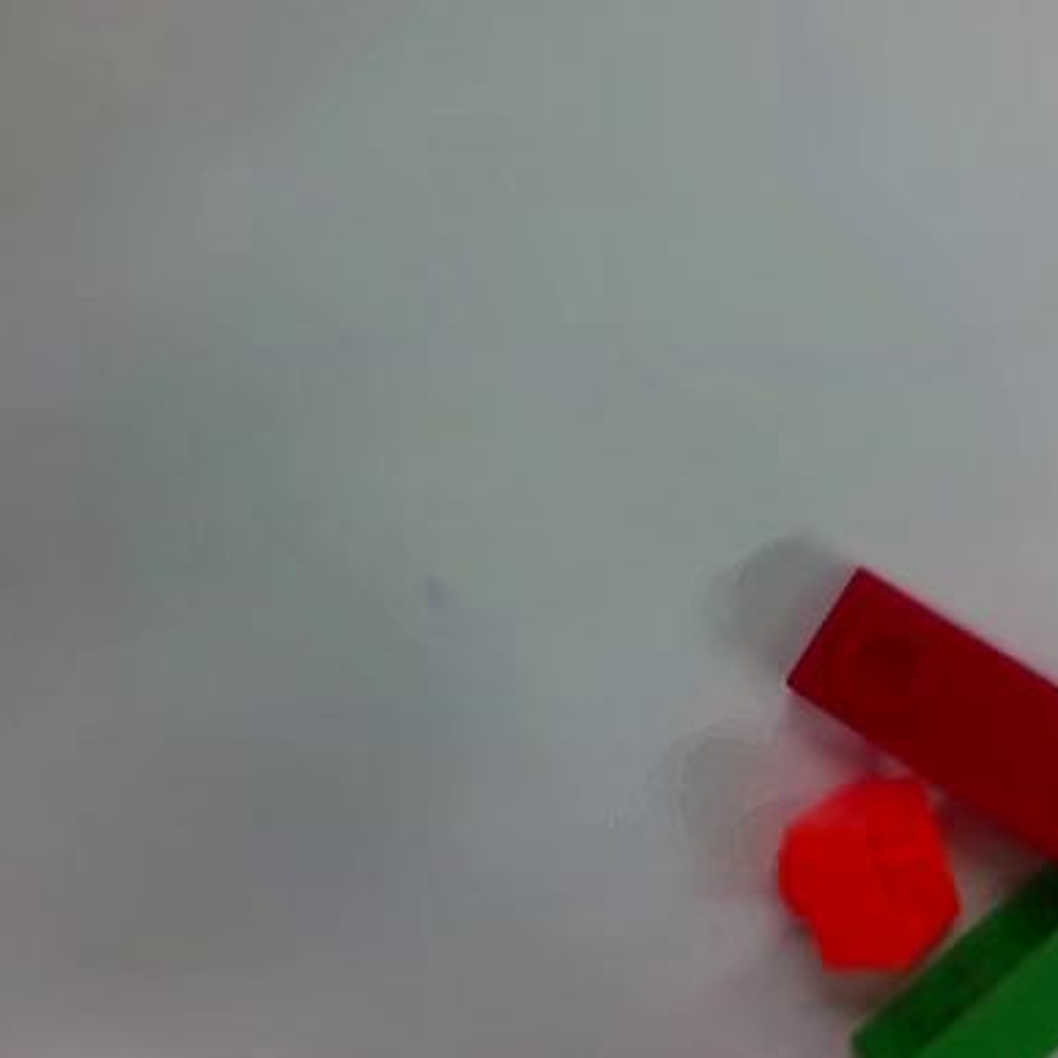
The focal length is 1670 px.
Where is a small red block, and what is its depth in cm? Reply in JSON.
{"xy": [870, 881], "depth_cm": 17.6}
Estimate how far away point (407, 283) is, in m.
0.191
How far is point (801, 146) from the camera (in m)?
0.185
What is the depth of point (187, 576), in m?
0.196
